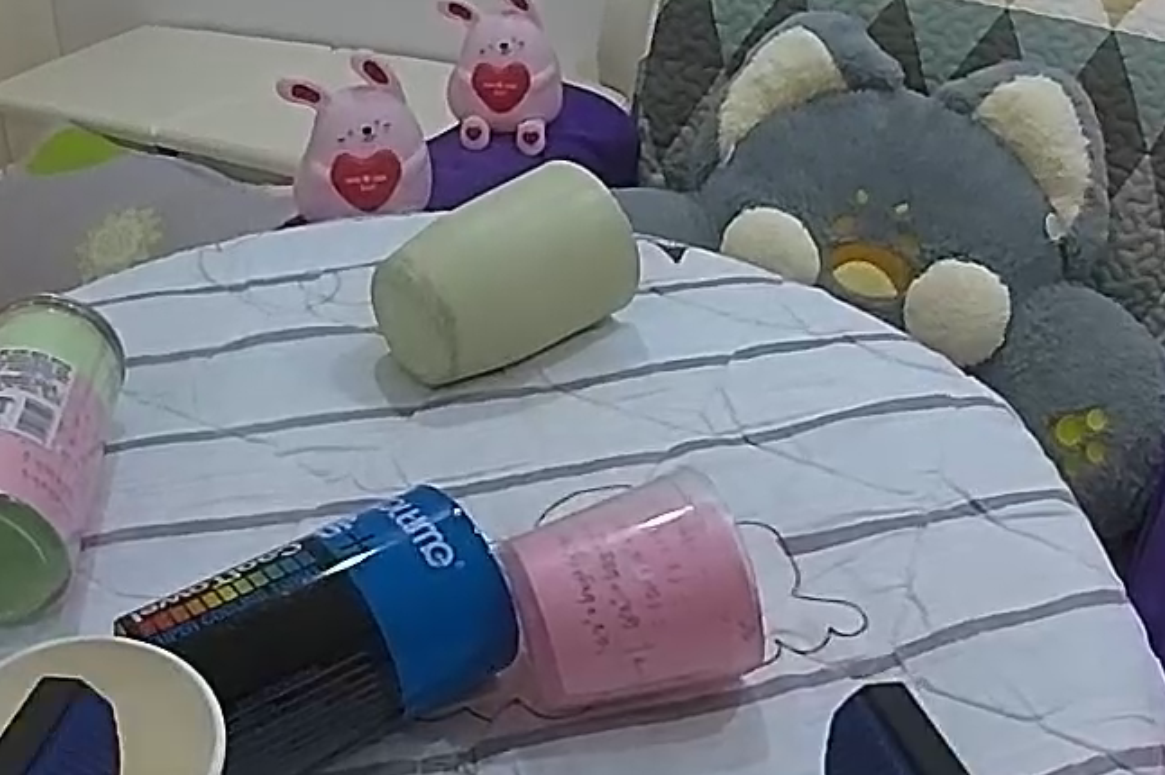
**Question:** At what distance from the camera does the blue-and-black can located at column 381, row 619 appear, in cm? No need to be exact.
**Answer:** 30

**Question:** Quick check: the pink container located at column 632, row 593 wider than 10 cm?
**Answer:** nope

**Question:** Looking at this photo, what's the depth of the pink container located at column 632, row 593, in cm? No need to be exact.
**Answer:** 31

